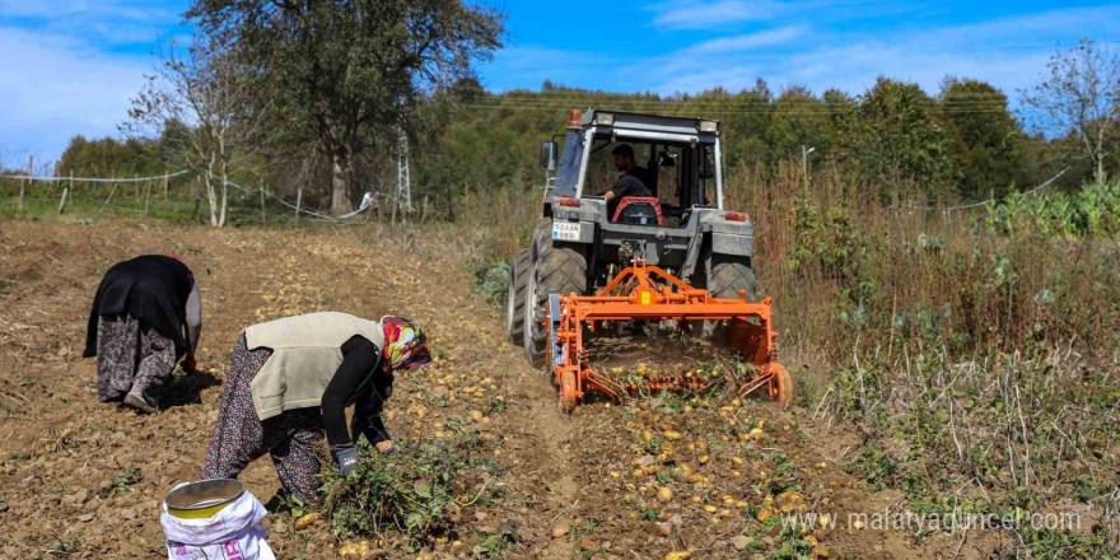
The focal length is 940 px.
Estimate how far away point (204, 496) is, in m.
3.83
